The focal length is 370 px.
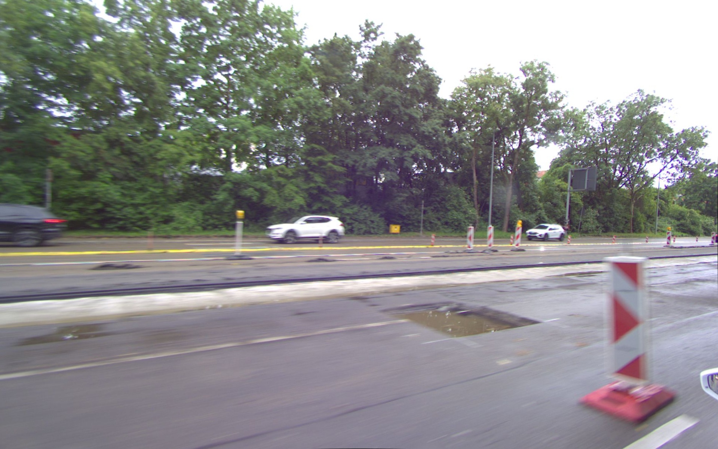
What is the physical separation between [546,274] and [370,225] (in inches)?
717

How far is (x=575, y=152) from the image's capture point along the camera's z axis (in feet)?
164

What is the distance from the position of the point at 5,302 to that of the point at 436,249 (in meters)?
15.2

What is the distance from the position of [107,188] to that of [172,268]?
539 inches

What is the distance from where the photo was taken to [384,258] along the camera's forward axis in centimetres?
1328

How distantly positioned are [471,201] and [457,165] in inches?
237

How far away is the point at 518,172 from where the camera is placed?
1587 inches

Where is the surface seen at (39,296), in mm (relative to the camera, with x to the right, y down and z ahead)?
(-5677, 1182, 6487)

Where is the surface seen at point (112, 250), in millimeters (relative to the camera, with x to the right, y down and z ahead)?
(-9034, 799, 13345)

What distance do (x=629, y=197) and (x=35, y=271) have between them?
64.8 m

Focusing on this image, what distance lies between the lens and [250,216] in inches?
1052

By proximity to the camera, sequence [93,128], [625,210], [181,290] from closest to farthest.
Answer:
[181,290] → [93,128] → [625,210]

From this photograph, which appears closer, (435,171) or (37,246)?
(37,246)

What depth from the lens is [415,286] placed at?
8.98m

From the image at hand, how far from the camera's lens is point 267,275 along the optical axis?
9015 mm

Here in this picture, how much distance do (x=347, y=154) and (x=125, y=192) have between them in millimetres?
14622

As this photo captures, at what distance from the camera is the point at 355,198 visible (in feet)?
94.2

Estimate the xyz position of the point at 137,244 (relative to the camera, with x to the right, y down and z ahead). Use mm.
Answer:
(-10157, 746, 16646)

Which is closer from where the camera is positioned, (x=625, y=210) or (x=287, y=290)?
(x=287, y=290)

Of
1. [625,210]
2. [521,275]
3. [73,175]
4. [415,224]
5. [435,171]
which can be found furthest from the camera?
[625,210]

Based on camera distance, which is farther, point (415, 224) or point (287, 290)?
point (415, 224)

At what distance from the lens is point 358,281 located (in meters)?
9.24

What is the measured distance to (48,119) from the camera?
719 inches
